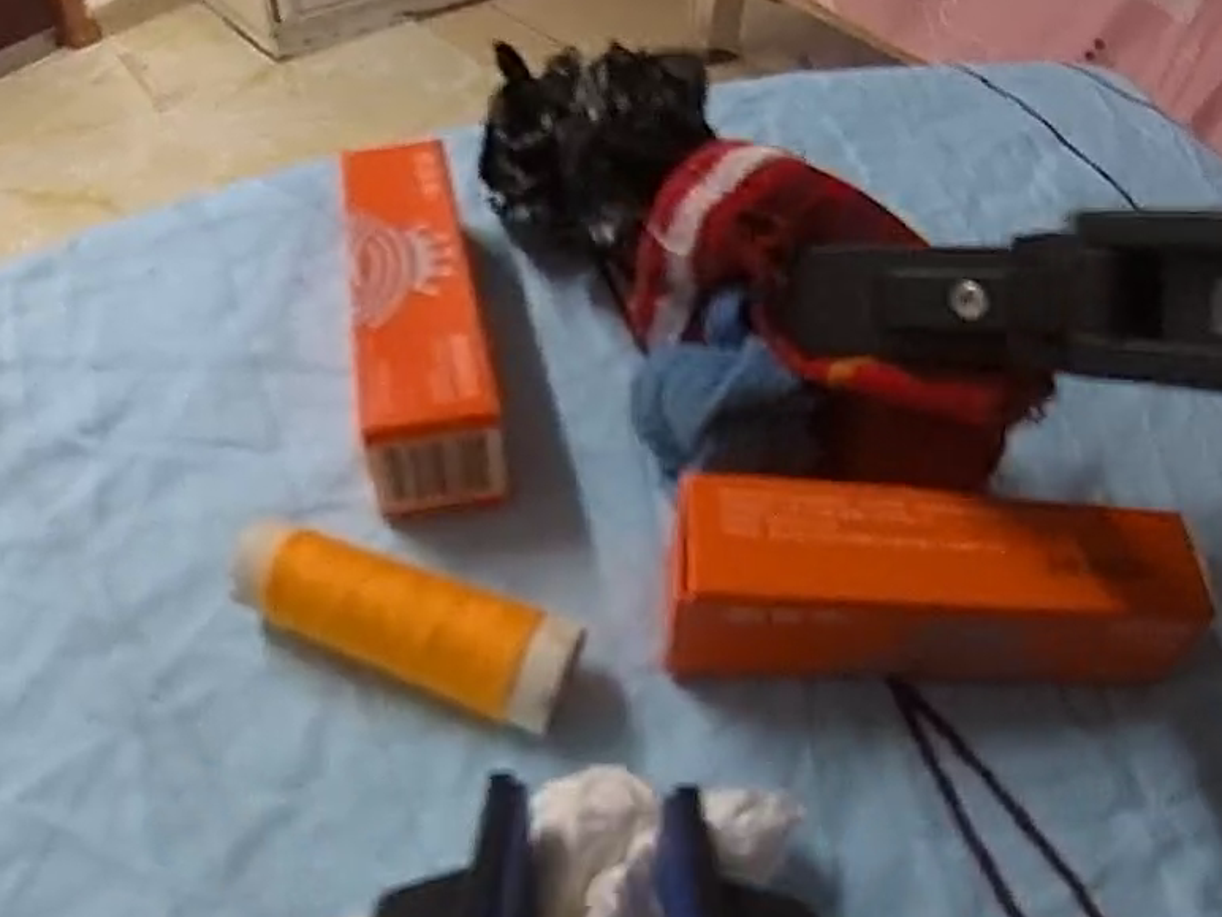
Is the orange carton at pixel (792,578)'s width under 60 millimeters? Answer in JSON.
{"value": true}

